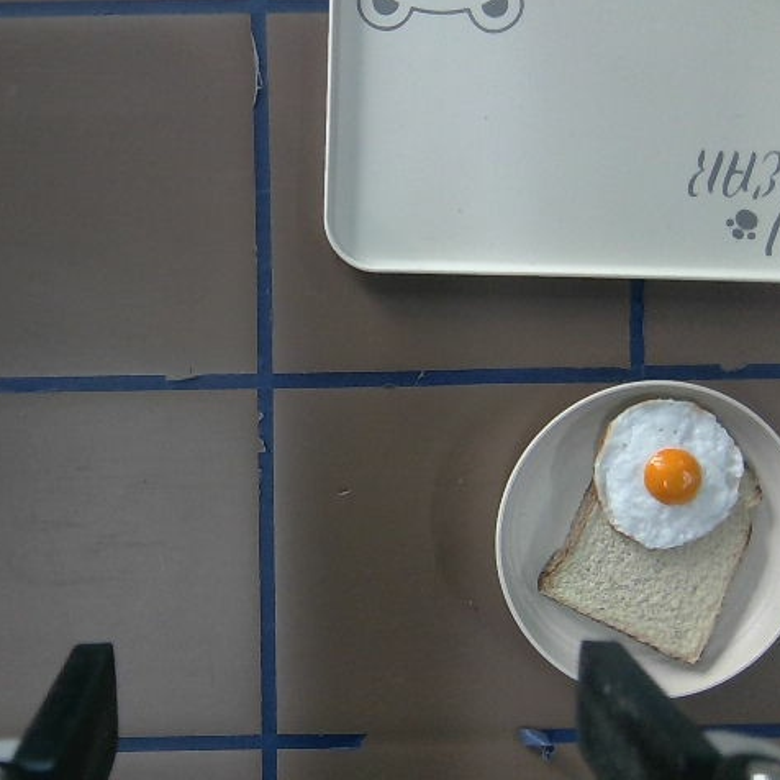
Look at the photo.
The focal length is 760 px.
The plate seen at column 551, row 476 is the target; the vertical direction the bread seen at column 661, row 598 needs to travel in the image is up.
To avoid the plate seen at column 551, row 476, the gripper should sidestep left.
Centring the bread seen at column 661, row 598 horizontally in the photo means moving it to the left.
